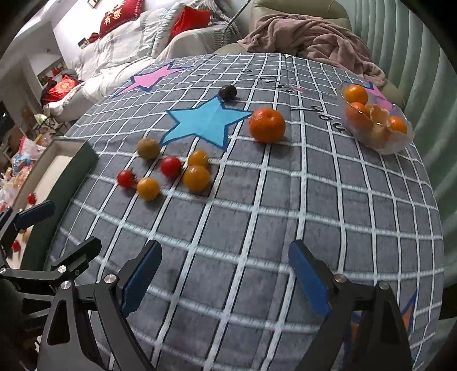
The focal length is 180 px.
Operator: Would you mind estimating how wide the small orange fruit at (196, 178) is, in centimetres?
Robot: 2.3 cm
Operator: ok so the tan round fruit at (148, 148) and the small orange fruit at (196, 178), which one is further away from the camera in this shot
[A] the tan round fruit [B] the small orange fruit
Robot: A
